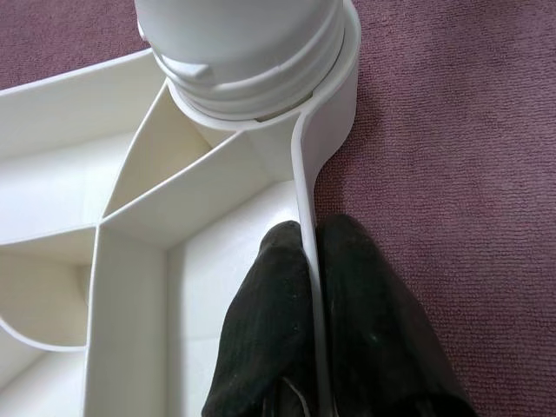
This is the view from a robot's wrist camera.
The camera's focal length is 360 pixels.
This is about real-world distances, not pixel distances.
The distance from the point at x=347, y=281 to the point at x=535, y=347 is 6 cm.
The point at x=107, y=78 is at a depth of 14 cm.
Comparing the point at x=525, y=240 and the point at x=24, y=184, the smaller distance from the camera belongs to the point at x=525, y=240.
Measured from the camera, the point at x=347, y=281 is 6 cm away.
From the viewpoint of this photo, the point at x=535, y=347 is 9 cm away.
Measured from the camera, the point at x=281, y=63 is 8 cm away.
